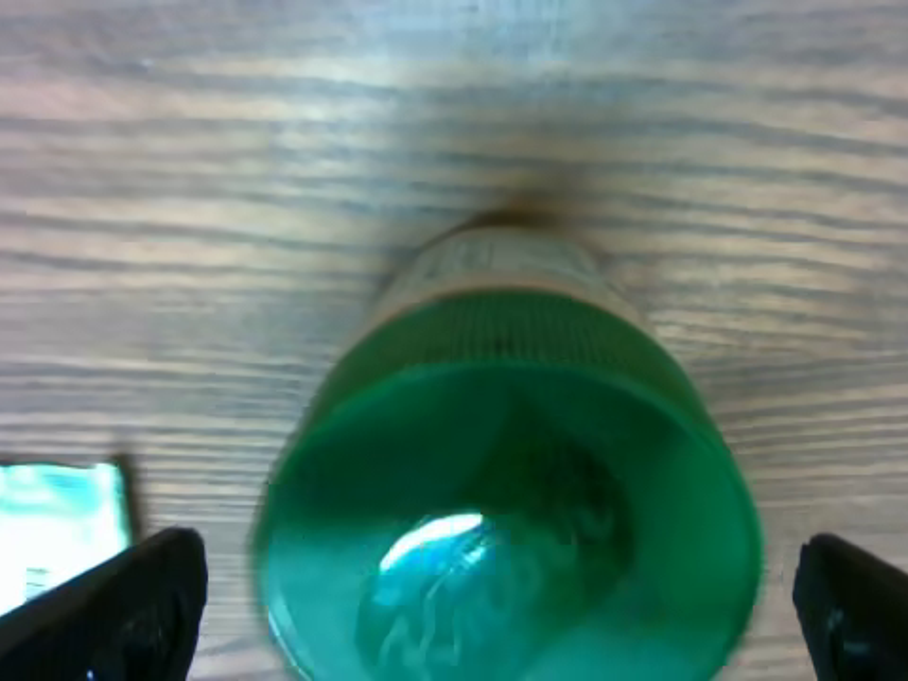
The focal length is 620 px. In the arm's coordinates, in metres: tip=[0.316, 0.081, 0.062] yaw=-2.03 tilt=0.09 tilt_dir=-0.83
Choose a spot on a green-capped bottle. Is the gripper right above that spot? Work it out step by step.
Green-capped bottle: pixel (507, 530)
Spot straight below the gripper: (504, 563)
Offset right in the picture ≈ 0.000 m
Offset up in the picture ≈ 0.020 m
Picture right, in the arm's axes = (cos(yaw), sin(yaw)) = (cos(-2.03), sin(-2.03)) = (-0.443, -0.896)
Picture up, in the arm's axes = (-sin(yaw), cos(yaw)) = (0.896, -0.443)
Move = offset right × picture right + offset up × picture up = 0.000 × (-0.443, -0.896) + 0.020 × (0.896, -0.443) = (0.018, -0.009) m
Goal = tip + move = (0.316, 0.081) + (0.018, -0.009) = (0.334, 0.072) m
Length of the move = √(0.018² + (-0.009)²) = 0.02012 m
Lined up (within 0.02 m)? 0.02012 ≥ 0.02, so no
